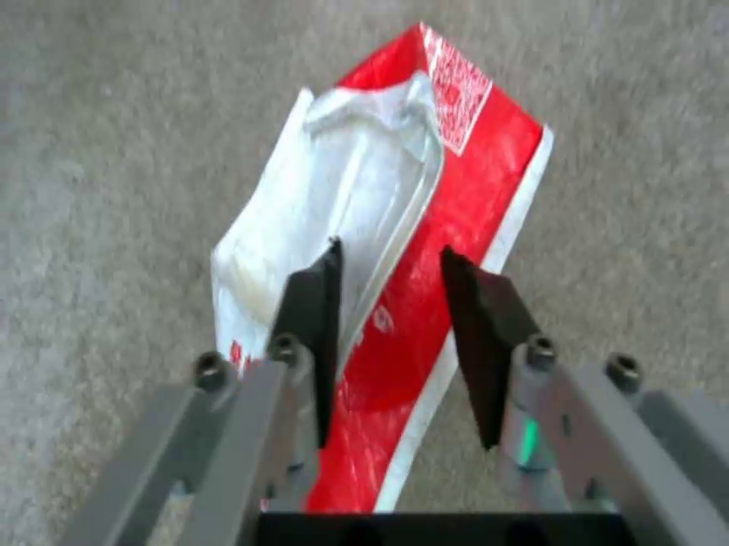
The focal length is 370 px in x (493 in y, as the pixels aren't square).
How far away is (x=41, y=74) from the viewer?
0.178 metres

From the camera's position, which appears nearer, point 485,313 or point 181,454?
point 181,454

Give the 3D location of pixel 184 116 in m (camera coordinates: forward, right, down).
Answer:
(0.172, -0.084, -0.056)

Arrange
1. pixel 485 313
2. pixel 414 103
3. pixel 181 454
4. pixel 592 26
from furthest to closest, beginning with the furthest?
pixel 592 26, pixel 414 103, pixel 485 313, pixel 181 454

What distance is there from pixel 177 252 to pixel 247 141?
0.050 meters

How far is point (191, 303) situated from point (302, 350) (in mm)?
104

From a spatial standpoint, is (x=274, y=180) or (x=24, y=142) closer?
(x=274, y=180)

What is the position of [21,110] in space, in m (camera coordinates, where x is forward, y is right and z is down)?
(0.177, -0.165, -0.060)

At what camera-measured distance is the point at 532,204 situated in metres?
0.158

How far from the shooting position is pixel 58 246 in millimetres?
172

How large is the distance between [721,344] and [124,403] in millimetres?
255

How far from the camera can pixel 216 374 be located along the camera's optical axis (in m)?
0.079

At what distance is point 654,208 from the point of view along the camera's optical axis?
0.154 m

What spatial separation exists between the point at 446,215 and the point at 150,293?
134 mm

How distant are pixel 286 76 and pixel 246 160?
0.034 metres

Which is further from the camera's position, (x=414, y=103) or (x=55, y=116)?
(x=55, y=116)

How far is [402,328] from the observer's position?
0.449 ft

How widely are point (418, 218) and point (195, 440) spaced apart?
87mm

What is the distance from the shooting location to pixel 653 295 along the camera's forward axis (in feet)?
0.499

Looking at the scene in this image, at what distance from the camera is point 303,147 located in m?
0.145

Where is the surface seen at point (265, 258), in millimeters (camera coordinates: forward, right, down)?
(141, -38, -5)

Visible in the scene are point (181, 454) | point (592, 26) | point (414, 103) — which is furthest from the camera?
point (592, 26)

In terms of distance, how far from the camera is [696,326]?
150 millimetres
